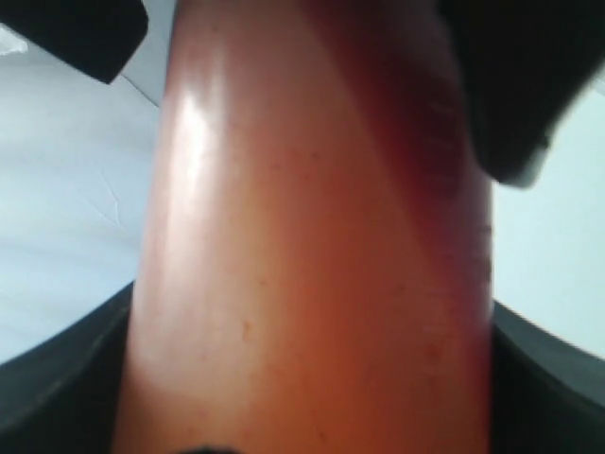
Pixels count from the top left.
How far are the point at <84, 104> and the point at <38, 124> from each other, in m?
Around 0.091 metres
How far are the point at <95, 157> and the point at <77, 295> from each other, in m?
Around 0.267 metres
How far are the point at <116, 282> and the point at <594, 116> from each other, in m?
Around 0.871 metres
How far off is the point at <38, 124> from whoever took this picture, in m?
Around 0.872 metres
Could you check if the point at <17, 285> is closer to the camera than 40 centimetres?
No
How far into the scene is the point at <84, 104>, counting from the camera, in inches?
Around 36.0 inches
